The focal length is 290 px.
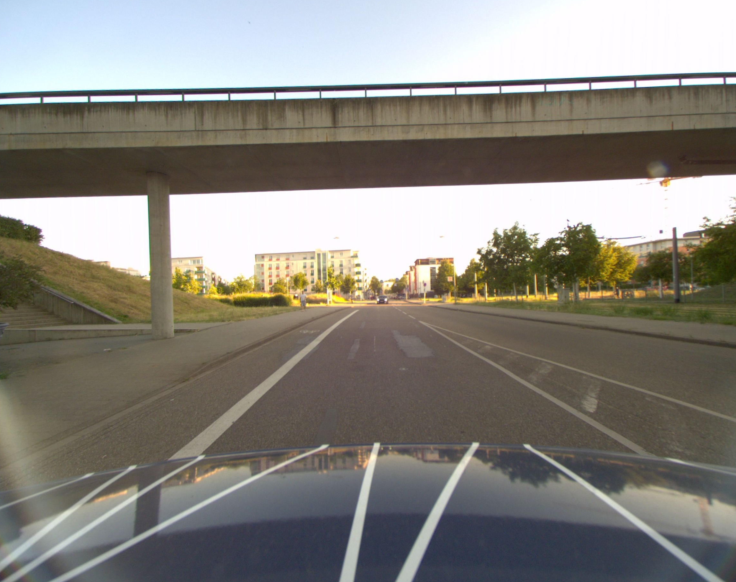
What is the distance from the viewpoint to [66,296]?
611 inches

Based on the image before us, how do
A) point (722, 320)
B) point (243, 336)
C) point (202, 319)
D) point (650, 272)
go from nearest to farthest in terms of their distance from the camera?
1. point (243, 336)
2. point (722, 320)
3. point (202, 319)
4. point (650, 272)

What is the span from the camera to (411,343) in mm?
9410

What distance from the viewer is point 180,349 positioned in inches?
337

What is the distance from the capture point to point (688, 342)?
27.0ft

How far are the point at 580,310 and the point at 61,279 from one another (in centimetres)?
3024

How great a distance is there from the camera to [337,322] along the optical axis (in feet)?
54.3

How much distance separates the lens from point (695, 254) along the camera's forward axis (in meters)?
23.1

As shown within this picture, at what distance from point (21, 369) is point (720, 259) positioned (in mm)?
39787

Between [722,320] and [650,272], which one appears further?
[650,272]

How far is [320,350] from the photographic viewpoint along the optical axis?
8.72m

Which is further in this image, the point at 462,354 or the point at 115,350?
the point at 115,350

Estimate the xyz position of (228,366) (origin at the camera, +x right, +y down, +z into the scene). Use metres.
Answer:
(-3.26, 1.78, 6.93)

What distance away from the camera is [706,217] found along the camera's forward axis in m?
23.2

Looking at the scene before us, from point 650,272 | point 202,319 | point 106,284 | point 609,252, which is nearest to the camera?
point 202,319

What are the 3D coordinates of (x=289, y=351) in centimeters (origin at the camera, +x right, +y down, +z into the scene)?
(-225, 176, 851)

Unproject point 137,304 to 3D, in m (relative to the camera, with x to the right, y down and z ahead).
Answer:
(-14.62, 0.89, 19.10)

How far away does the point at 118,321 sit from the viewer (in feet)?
51.0

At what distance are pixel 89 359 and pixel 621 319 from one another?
20080 mm

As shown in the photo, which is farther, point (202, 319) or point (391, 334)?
point (202, 319)

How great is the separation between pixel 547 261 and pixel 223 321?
67.9 ft

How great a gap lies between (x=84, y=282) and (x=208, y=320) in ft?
29.0

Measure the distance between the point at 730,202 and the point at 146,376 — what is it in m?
36.9
